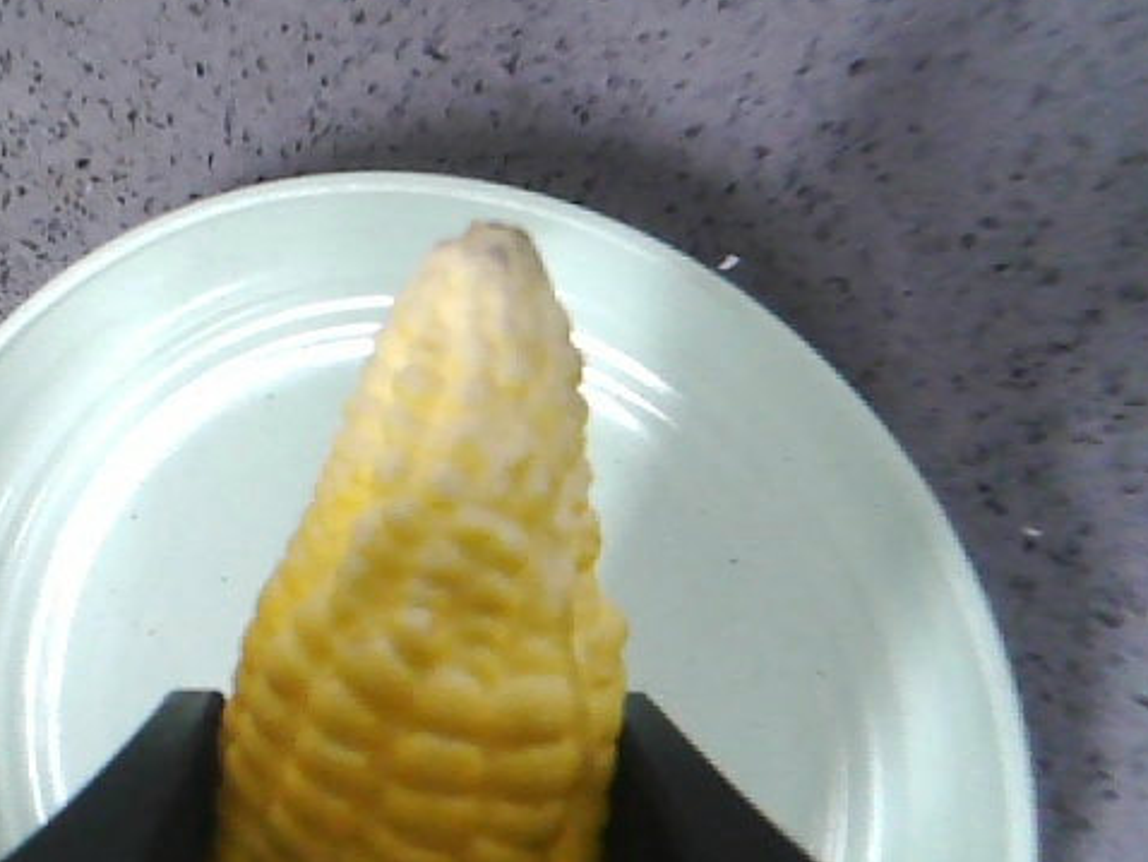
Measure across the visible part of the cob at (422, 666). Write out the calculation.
True span ≈ 3.3 cm
Opposite edges: (244, 654), (623, 680)
Apparent span = √((623 - 244)² + (680 - 654)²) = 380 px
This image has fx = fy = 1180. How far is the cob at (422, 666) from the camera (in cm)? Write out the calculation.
Distance = focal length × true span / apparent span = 1180 × 3.3 / 380 = 10.2 cm
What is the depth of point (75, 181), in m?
0.232
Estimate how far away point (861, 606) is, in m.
0.175
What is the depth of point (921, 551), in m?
0.166
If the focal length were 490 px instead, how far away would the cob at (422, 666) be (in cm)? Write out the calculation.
Distance = focal length × true span / apparent span = 490 × 3.3 / 380 = 4.3 cm
